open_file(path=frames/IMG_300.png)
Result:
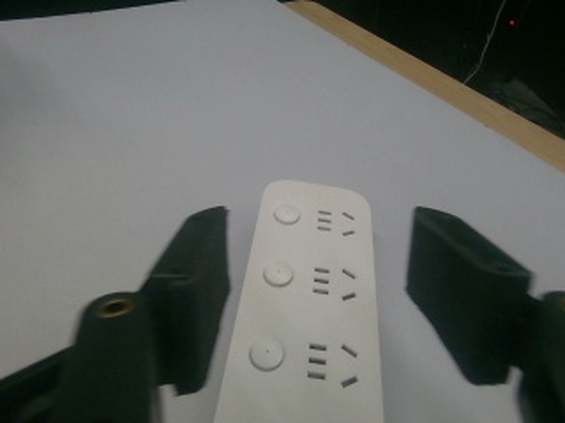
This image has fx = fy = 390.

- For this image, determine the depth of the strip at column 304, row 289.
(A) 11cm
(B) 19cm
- B
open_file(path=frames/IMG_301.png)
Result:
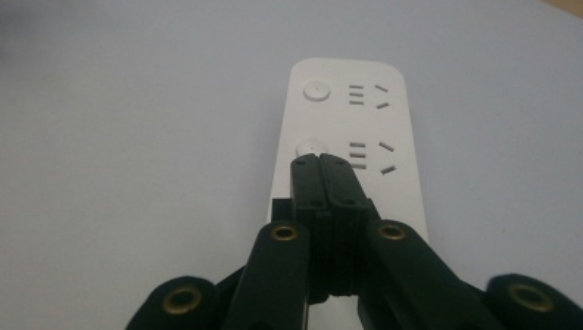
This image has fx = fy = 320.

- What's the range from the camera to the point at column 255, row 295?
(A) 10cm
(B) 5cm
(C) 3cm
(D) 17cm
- B
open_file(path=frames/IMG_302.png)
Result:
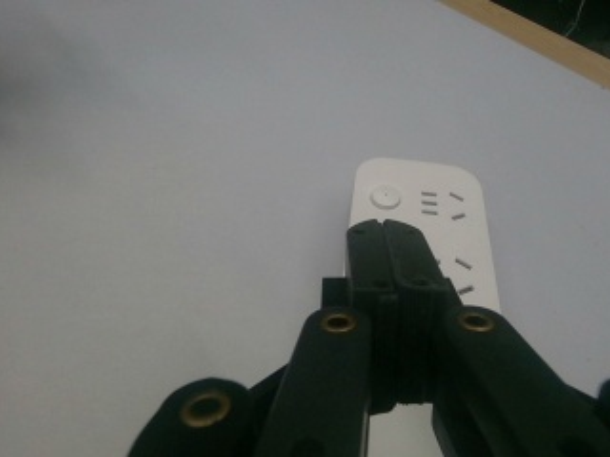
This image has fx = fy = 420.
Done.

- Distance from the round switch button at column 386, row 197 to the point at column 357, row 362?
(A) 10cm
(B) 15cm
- B
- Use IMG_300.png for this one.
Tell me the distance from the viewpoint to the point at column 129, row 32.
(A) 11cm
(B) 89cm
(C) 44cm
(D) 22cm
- C
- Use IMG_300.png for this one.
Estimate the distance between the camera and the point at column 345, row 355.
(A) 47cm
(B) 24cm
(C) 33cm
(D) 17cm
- D
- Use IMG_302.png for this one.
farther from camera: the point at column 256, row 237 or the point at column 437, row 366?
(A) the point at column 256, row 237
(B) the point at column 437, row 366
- A
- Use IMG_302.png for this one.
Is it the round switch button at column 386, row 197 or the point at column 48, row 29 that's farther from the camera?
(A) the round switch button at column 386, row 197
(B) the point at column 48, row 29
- B
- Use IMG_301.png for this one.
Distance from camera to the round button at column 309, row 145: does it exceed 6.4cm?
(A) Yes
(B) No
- A
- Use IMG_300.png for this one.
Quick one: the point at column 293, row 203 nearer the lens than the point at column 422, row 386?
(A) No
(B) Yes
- A
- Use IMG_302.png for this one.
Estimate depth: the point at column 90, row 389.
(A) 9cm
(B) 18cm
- B
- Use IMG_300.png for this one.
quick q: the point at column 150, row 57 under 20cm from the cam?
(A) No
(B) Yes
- A
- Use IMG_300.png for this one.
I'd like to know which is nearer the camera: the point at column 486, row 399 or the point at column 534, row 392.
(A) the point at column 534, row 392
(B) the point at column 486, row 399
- A
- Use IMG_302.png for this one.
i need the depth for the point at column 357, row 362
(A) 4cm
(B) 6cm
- B
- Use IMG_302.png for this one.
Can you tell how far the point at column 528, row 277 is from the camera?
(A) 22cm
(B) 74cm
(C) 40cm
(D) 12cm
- A
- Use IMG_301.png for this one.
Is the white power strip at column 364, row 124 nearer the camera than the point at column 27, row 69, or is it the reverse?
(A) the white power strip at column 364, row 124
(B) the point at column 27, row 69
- A
